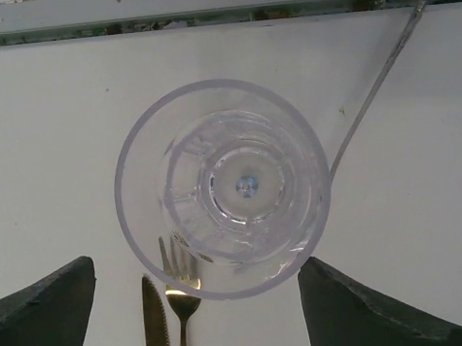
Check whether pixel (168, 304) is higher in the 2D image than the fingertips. no
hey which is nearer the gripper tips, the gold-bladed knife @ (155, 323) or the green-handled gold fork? the green-handled gold fork
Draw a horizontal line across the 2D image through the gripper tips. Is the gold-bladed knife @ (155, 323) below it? yes
